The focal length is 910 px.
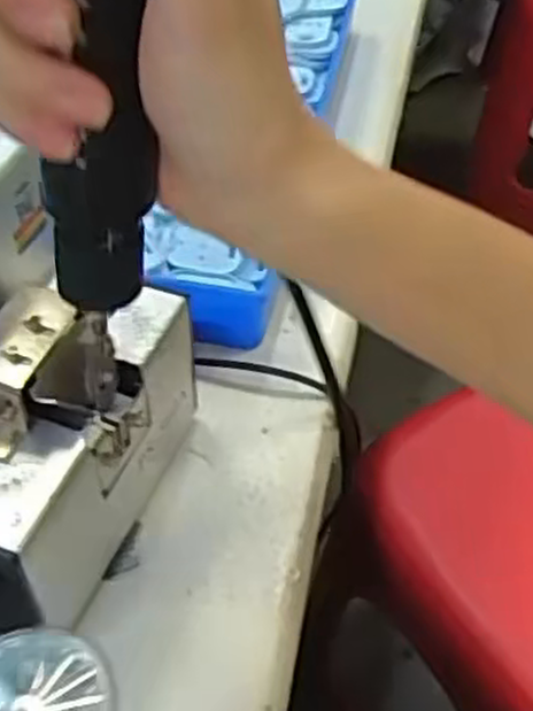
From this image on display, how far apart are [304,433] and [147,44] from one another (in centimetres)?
23.4

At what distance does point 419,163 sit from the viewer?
1.540 metres

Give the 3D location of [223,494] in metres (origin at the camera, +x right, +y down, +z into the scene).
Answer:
(-0.019, 0.059, 0.392)

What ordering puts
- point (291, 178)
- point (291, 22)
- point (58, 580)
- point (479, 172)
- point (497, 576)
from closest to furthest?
1. point (291, 178)
2. point (58, 580)
3. point (291, 22)
4. point (497, 576)
5. point (479, 172)

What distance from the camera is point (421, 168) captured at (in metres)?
1.546

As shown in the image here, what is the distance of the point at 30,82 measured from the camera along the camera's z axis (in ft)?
0.689

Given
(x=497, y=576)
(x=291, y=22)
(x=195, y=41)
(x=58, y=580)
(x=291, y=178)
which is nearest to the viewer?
(x=195, y=41)

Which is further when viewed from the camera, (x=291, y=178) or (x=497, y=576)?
(x=497, y=576)

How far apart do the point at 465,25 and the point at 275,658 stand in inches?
67.89

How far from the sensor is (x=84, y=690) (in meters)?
0.280

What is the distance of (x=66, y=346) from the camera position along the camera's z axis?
313 millimetres

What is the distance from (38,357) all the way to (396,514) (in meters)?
0.475

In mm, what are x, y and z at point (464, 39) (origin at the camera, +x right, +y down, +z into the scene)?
(402, -644, 1842)

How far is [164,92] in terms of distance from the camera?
0.215m

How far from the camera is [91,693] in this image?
279 millimetres

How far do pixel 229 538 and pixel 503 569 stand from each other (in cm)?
41.9

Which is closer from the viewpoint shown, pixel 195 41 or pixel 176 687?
pixel 195 41

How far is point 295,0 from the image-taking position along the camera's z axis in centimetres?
58.6

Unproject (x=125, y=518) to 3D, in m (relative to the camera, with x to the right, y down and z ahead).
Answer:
(-0.059, 0.068, 0.381)

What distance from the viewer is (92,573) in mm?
356

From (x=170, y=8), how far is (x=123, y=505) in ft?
0.770

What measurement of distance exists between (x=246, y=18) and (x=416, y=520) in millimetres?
579

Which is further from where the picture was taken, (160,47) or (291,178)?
(291,178)
